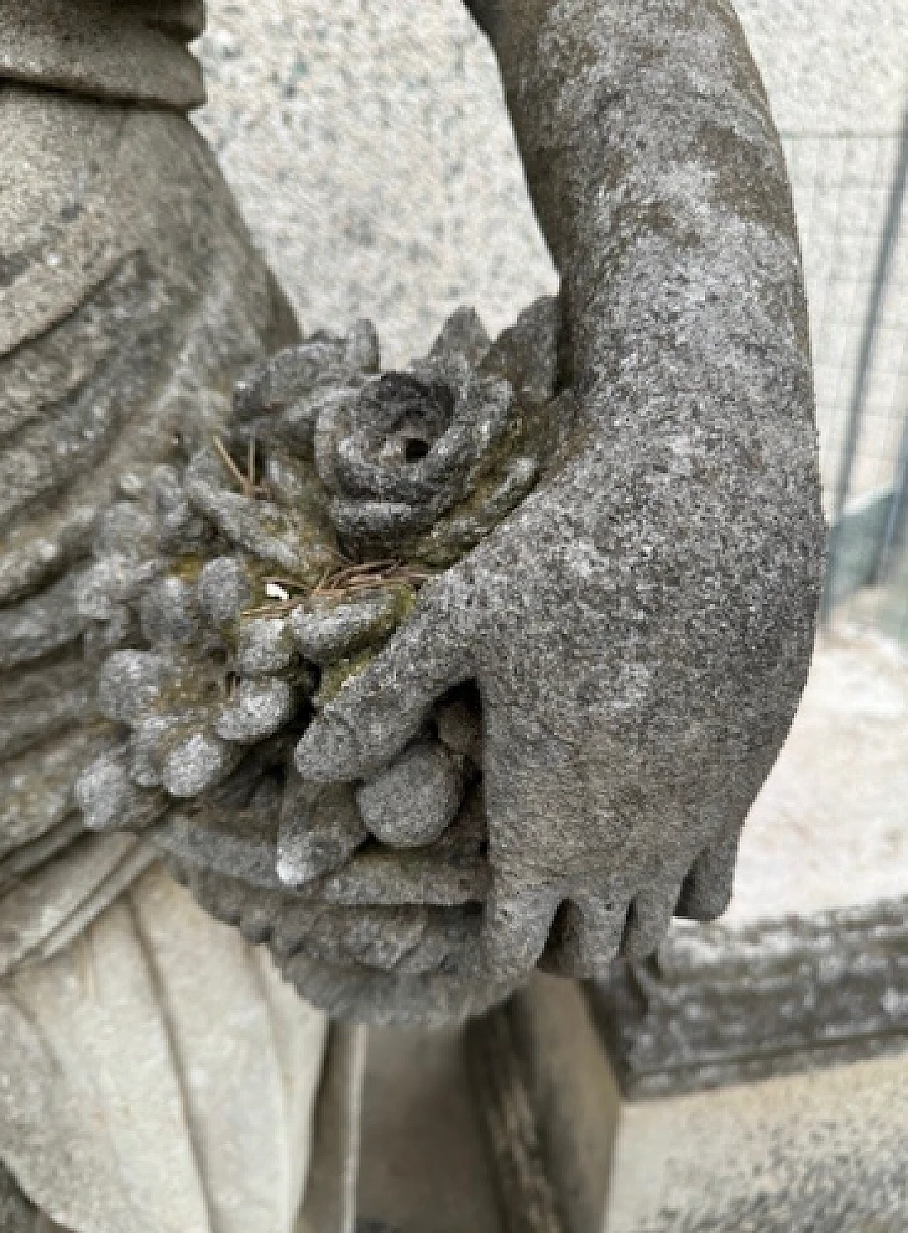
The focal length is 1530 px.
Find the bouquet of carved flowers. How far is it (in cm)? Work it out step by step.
Pixel: (294, 630)
Edge pixels: (284, 970), (362, 324)
Size in pixels = √((362 - 284)² + (970 - 324)²) = 651 px
Real size ≈ 21.0 cm
Distance = focal length · real size / size in pixels = 1530 · 21.0 / 651 = 49.4 cm
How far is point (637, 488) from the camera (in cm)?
41.7
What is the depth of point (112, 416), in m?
0.549
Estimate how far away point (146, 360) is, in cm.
55.5
